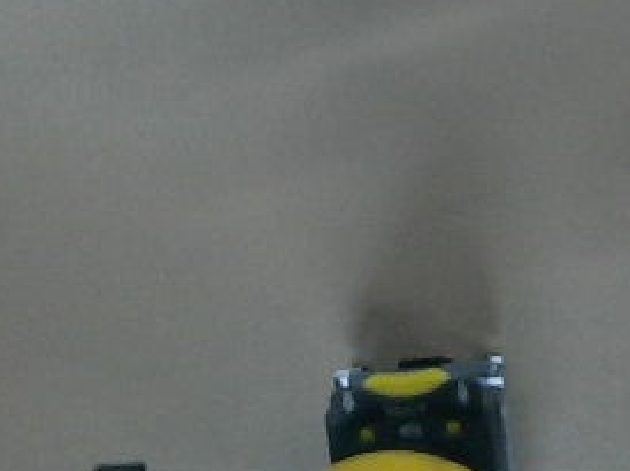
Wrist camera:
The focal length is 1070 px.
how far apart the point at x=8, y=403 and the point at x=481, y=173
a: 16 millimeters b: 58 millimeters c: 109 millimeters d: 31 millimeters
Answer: c
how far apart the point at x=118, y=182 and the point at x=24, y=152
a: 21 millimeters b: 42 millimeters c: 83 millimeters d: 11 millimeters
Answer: a
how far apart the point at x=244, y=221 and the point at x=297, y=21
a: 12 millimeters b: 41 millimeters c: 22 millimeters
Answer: b
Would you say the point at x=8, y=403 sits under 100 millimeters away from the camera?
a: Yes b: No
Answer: b
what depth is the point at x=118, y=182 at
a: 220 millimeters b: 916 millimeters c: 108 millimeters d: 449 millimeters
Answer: a
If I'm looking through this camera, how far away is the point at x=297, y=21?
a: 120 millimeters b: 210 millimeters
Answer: b
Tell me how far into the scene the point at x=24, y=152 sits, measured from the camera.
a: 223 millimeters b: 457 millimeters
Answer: a
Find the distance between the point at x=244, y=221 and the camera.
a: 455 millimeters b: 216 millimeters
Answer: b
